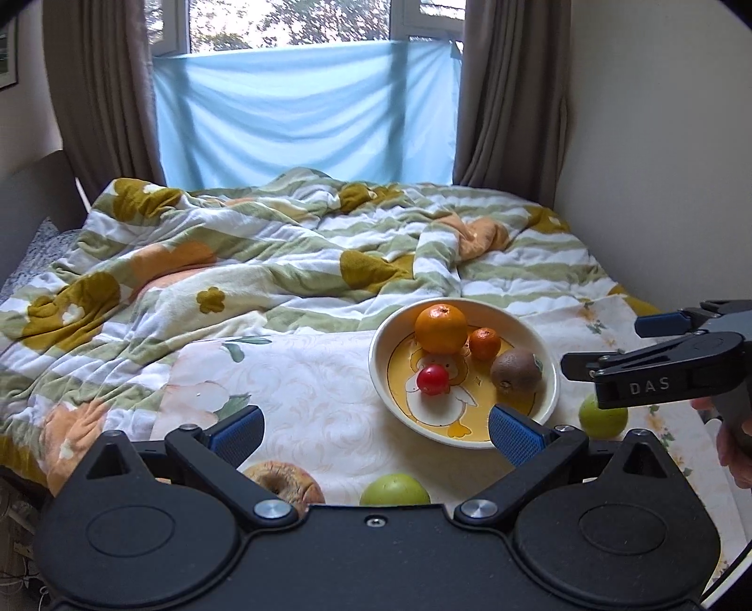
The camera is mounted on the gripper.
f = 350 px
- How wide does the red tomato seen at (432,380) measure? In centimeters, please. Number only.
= 3.2
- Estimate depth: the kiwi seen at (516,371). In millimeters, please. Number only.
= 313
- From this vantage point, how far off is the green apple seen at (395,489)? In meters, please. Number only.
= 0.228
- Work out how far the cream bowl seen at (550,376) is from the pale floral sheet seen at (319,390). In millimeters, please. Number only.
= 236
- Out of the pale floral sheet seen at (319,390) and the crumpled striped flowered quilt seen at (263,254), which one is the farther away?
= crumpled striped flowered quilt
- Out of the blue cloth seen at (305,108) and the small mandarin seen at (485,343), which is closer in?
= small mandarin
